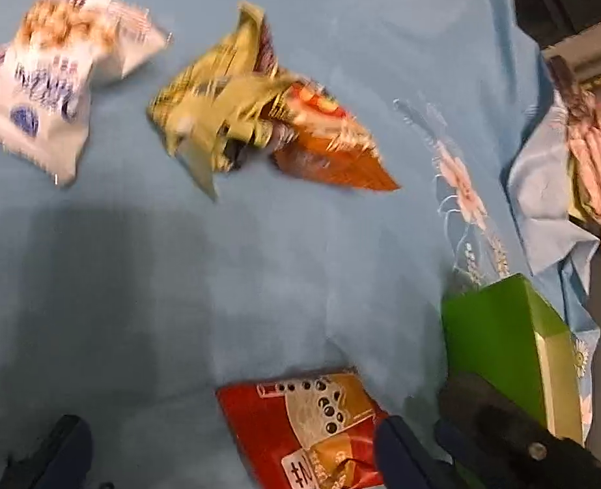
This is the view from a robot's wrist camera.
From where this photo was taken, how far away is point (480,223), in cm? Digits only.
45
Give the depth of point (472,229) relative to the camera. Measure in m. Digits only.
0.42
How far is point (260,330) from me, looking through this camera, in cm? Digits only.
17
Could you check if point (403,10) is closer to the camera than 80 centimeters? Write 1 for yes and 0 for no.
1
